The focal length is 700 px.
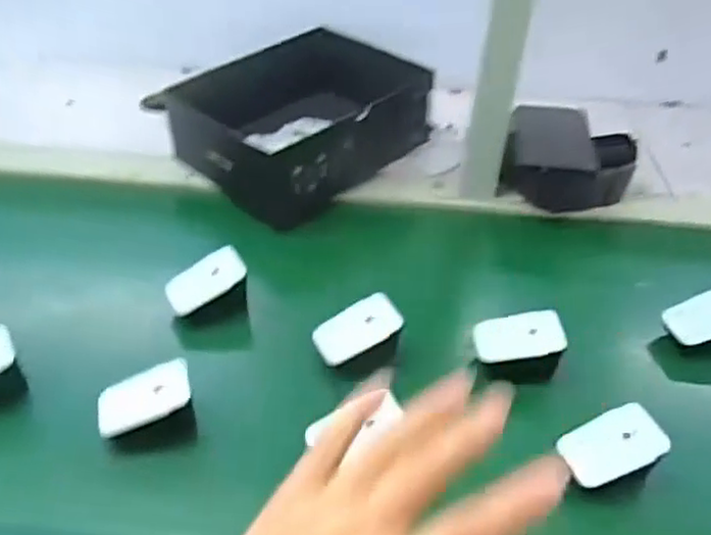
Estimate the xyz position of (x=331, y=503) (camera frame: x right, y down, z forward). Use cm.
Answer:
(-1.0, 9.2, 27.2)

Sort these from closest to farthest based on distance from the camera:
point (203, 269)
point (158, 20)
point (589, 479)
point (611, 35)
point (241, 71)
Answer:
point (589, 479) → point (203, 269) → point (241, 71) → point (158, 20) → point (611, 35)

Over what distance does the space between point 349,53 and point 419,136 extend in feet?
0.42

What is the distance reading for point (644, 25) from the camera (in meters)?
1.36

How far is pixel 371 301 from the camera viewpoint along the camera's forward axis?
0.59 m

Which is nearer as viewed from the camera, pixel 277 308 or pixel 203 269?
pixel 203 269

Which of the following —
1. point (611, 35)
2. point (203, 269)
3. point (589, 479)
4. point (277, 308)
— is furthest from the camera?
point (611, 35)

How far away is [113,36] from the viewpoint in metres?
1.17

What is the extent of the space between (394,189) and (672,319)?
310 mm

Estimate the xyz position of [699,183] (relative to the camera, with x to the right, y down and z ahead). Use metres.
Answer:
(0.448, -0.110, 0.926)

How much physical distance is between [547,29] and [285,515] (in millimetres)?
1328

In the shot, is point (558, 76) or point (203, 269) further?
point (558, 76)

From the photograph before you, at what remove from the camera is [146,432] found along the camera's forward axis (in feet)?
1.69

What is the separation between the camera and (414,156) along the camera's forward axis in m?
0.85

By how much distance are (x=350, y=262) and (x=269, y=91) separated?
22.7cm

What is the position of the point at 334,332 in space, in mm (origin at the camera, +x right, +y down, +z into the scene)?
(-18, 53, 574)

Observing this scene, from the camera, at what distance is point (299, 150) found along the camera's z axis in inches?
26.86

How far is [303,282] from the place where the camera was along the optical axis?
75.2 cm

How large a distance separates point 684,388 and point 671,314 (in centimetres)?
6.6

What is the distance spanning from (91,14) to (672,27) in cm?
106.1

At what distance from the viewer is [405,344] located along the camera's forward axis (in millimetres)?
833

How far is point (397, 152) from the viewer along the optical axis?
2.685ft

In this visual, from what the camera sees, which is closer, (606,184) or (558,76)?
(606,184)
